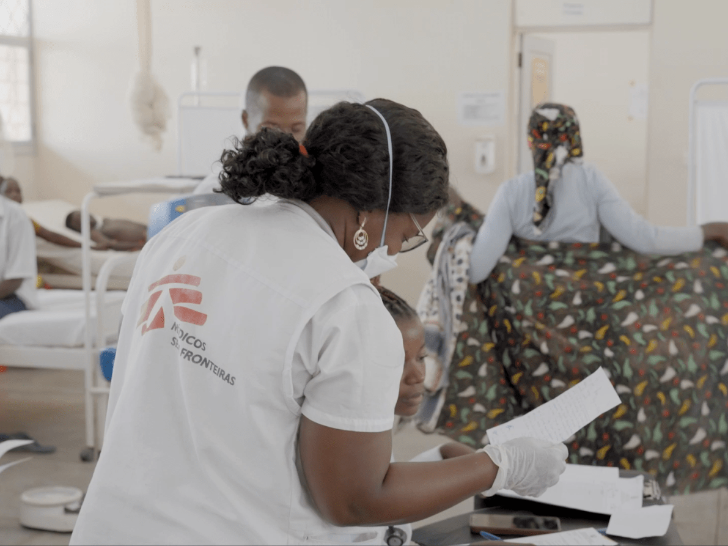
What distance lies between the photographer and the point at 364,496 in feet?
3.54

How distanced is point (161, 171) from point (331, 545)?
598 centimetres

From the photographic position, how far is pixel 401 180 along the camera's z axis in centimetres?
120

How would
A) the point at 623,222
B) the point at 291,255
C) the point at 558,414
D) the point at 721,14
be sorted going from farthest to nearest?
the point at 721,14
the point at 623,222
the point at 558,414
the point at 291,255

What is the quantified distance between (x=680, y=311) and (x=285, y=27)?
167 inches

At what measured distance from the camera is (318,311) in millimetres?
1076

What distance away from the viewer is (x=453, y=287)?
10.8 ft

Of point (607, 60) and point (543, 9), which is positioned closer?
point (543, 9)

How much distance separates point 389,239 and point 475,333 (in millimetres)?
2052

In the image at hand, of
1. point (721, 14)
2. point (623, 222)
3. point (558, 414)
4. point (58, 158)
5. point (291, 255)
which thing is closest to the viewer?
point (291, 255)

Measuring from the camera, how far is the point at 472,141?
5.91m

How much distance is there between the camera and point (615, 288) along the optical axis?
3027 mm

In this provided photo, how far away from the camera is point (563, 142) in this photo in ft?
10.6

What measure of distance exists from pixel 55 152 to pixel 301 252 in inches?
257

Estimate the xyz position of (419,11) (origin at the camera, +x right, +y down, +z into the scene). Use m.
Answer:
(0.39, -1.86, 5.93)

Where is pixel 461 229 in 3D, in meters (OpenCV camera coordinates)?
(0.39, -0.17, 3.37)

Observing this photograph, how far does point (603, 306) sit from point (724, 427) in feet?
1.87

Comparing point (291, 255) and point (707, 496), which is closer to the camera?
point (291, 255)

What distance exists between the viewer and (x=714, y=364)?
2.81 metres

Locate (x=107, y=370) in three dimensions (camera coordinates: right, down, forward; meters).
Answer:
(-0.56, 0.21, 1.84)

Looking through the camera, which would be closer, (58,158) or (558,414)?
(558,414)

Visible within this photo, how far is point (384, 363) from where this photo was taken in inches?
42.6

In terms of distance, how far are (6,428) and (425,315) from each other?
2353 mm
